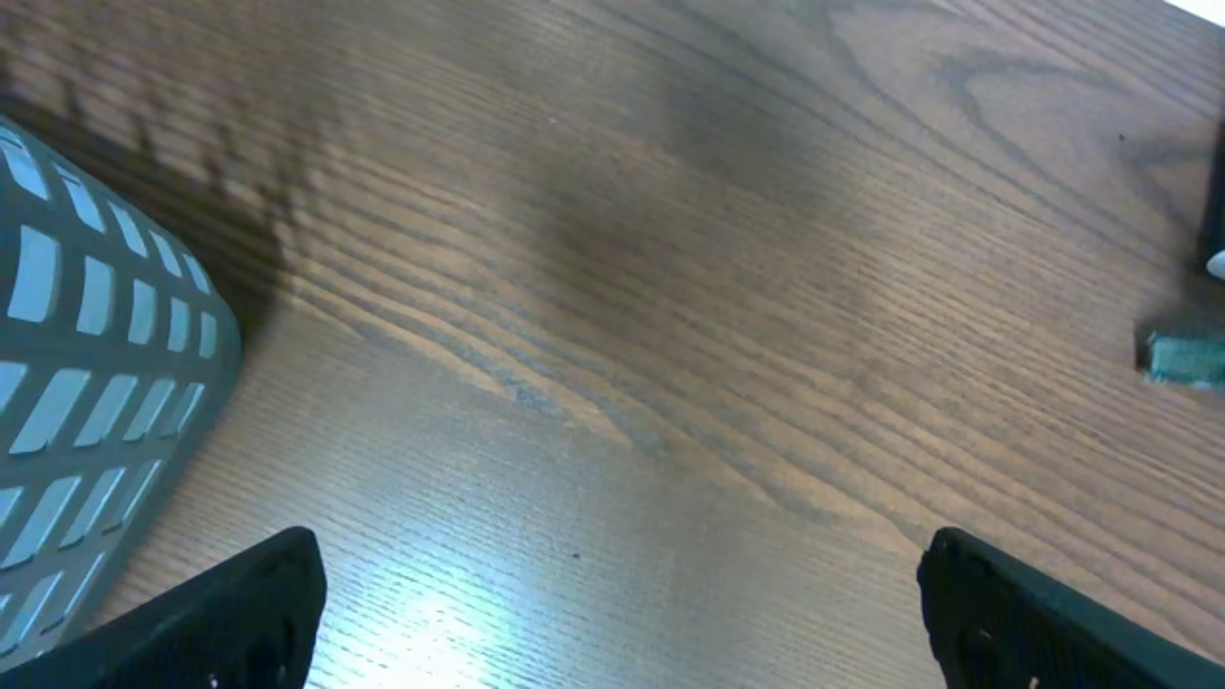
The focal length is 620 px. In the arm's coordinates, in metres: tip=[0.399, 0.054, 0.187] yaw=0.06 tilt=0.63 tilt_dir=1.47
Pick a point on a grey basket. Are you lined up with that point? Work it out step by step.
Grey basket: at (121, 353)
Going straight down, the gripper lands at: (562, 487)
Error right in the picture ≈ -0.137 m
Error up in the picture ≈ 0.043 m
Picture right, in the arm's axes = (cos(yaw), sin(yaw)) = (cos(0.06), sin(0.06)) = (0.998, 0.060)
Picture up, in the arm's axes = (-sin(yaw), cos(yaw)) = (-0.060, 0.998)
Move = error right × picture right + error up × picture up = -0.137 × (0.998, 0.060) + 0.043 × (-0.060, 0.998) = (-0.139, 0.035) m
New position = tip + move = (0.399, 0.054) + (-0.139, 0.035) = (0.260, 0.089) m
Distance to move = √((-0.139)² + 0.035²) = 0.143 m
Lined up (within 0.02 m)? 0.143 ≥ 0.02, so no
